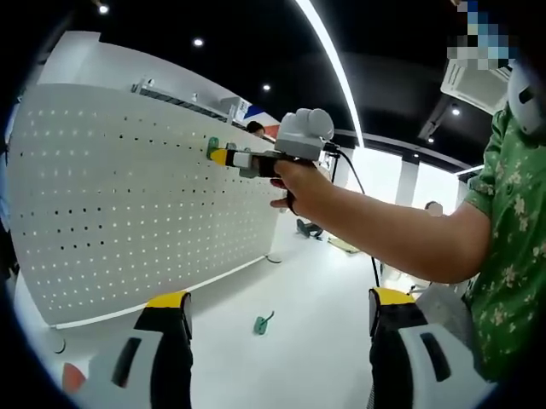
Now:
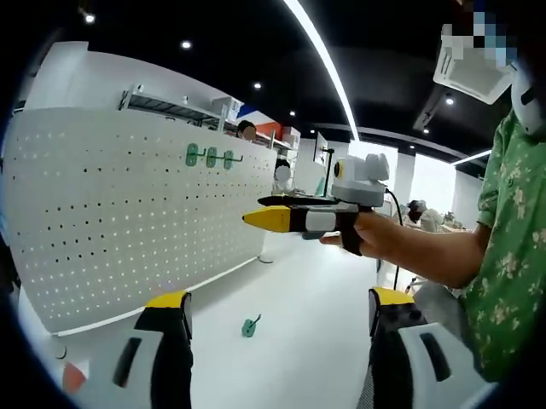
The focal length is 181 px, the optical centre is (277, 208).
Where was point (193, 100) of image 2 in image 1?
[201, 97]
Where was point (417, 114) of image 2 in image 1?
[423, 123]
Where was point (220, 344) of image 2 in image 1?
[231, 341]
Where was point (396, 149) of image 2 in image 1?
[400, 157]
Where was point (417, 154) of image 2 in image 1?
[421, 163]
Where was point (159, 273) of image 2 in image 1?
[171, 267]
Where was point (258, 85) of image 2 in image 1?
[267, 87]
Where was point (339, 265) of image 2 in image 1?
[345, 268]
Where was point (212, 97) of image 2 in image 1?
[221, 96]
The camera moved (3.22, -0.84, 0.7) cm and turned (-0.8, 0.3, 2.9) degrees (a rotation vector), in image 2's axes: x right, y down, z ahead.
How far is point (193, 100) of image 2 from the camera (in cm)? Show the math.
Same point in image 1: (201, 97)
Lens distortion: too large to triangulate
Depth by eye ≈ 243.4 cm
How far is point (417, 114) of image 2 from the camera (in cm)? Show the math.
Same point in image 1: (423, 123)
Lens distortion: too large to triangulate
Depth by eye ≈ 261.0 cm
